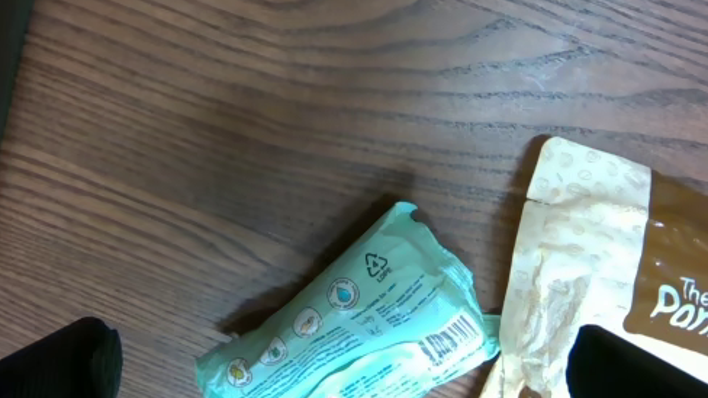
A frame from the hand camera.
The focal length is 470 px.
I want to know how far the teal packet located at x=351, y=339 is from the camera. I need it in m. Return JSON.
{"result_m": 0.198}
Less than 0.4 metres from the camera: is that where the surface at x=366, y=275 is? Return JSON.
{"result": true}
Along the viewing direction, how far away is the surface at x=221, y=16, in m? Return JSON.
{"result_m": 0.197}
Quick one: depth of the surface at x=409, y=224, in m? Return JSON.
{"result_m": 0.198}
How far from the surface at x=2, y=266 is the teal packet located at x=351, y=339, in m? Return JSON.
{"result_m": 0.182}
